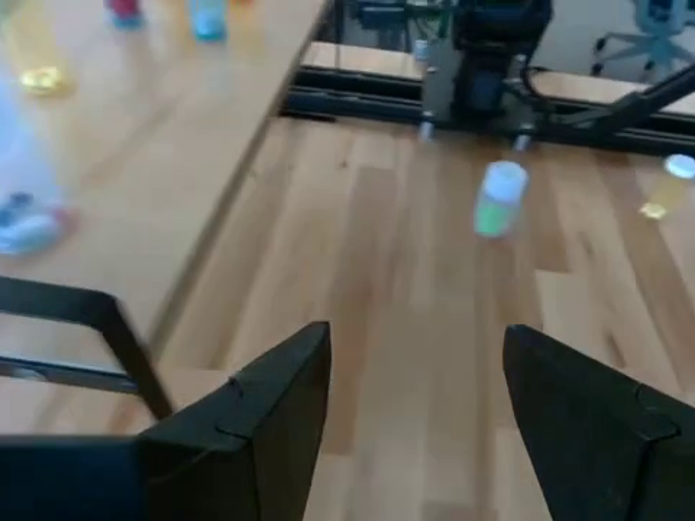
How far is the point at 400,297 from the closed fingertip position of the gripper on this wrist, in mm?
250

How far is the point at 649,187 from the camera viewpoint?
462 mm

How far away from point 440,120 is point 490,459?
34.7 centimetres

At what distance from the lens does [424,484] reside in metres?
0.265

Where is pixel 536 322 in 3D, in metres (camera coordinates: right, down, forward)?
(0.143, 0.046, 0.343)

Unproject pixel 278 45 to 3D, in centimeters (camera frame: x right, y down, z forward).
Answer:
(-4.5, -14.3, 31.6)

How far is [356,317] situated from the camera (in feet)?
1.128

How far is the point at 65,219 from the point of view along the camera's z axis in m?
0.194

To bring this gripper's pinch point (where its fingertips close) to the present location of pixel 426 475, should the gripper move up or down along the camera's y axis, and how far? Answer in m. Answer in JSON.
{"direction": "down", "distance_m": 0.105}

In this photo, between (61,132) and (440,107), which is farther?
(440,107)

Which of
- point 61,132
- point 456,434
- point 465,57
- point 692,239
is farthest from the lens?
point 465,57

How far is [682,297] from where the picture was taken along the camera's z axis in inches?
14.29

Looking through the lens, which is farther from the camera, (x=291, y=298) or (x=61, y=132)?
(x=291, y=298)

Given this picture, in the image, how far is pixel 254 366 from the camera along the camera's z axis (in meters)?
0.082

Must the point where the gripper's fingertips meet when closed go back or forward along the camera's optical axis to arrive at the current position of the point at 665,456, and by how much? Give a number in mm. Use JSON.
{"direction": "back", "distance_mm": 55}

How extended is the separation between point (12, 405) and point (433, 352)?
0.263 meters

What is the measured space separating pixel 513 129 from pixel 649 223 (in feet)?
0.544

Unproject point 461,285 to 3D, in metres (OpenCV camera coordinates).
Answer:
(0.091, 0.020, 0.366)

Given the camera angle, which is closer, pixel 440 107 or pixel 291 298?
pixel 291 298

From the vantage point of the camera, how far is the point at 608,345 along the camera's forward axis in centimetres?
33.0

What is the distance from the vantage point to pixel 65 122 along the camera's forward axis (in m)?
0.245

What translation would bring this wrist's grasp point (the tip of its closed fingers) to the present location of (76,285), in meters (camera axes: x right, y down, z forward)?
(-0.116, -0.011, 0.067)

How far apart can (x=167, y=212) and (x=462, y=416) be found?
211 millimetres

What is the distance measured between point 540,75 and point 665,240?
12.28 inches

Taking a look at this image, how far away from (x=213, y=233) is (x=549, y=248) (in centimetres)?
30.2

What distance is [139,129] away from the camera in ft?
0.797

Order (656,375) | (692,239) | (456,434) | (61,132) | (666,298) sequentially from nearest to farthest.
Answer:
(61,132) → (456,434) → (656,375) → (666,298) → (692,239)
